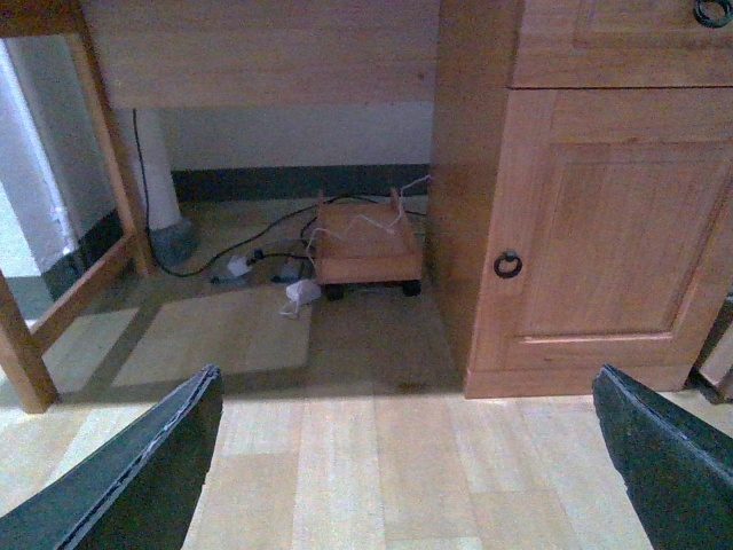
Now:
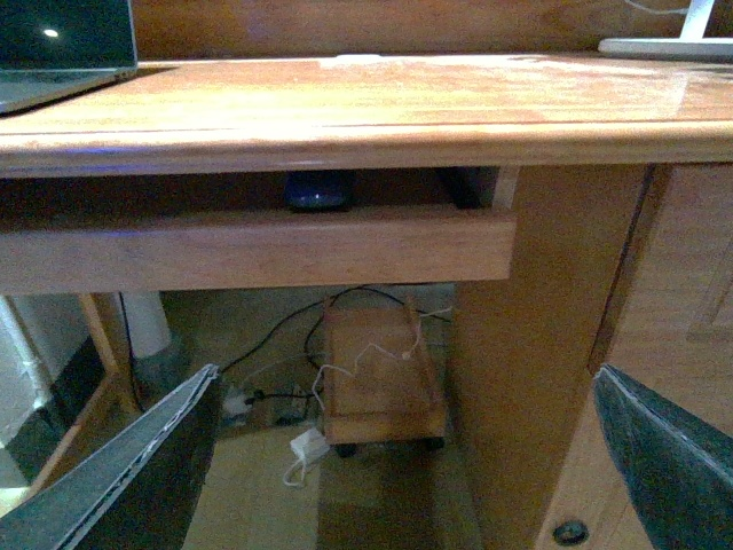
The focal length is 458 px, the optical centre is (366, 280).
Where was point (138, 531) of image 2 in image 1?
on the gripper
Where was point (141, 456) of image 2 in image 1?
on the gripper
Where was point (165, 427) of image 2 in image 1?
on the gripper
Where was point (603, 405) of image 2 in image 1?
on the gripper
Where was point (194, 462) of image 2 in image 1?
on the gripper
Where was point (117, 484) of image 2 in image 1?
on the gripper
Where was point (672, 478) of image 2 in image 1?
on the gripper
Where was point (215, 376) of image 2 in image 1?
on the gripper
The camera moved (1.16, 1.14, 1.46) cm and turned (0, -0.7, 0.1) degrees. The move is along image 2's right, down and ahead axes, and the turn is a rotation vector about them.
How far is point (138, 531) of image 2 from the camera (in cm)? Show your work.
In image 1: it moves with the camera, so can't triangulate
Depth ~ 7.0 cm
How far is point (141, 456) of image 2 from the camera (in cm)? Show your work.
In image 1: it moves with the camera, so can't triangulate
Depth ~ 7.0 cm
